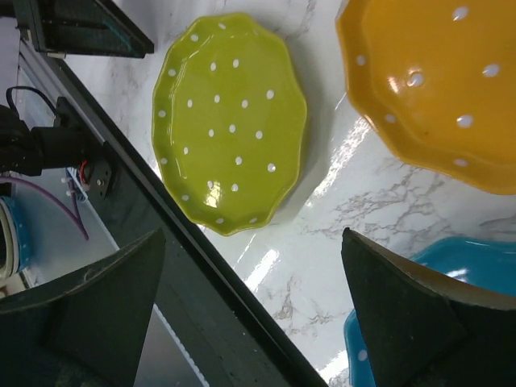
### The teal plate at (484, 258) never gets reached by a sideways scan starting at the image centre if the scan goes which way, left or right?
Left

### Which way must the camera pan, left or right, for the orange plate at (435, 81) to arrive at the middle of the frame?
Right

